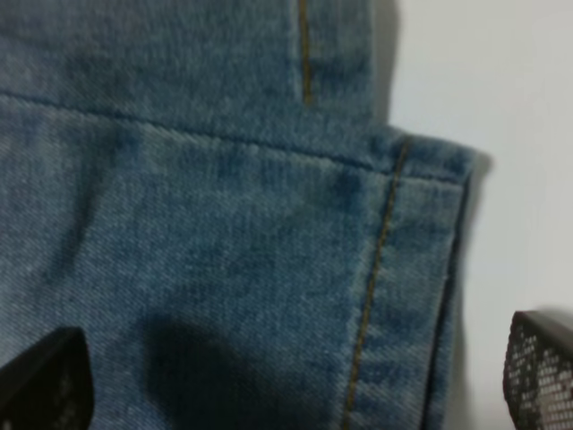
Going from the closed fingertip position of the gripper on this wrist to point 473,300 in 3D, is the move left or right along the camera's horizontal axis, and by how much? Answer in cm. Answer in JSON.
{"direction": "right", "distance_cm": 4.1}

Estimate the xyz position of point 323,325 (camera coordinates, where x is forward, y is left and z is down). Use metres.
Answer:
(0.130, -0.008, 0.026)

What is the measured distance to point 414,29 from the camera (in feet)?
0.421

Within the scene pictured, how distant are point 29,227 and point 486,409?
11.7 cm

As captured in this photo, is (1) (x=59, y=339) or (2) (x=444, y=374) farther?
(2) (x=444, y=374)

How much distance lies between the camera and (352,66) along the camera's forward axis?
0.426 ft

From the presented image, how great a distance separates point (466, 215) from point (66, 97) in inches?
3.88

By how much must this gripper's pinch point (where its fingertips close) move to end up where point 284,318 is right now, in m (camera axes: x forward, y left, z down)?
(0.010, 0.003, -0.005)

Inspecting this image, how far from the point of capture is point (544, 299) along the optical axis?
12.8 centimetres

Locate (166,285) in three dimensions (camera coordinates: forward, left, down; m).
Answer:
(0.131, 0.029, 0.017)

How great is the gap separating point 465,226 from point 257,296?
0.052 m

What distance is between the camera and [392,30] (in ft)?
0.423

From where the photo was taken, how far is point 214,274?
5.17 inches

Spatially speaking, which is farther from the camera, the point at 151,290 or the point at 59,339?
the point at 151,290

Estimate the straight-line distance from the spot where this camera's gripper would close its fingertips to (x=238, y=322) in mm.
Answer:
18

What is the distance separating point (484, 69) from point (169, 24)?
75mm

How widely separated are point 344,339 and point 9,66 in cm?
10.3

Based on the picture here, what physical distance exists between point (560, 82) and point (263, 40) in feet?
0.227

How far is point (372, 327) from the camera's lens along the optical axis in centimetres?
13.0

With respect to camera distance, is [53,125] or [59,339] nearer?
[59,339]

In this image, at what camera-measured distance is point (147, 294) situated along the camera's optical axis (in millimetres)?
131

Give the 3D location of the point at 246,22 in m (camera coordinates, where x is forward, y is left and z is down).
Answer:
(0.132, 0.010, -0.046)

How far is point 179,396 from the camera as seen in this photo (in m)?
0.131

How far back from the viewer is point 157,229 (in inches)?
5.19
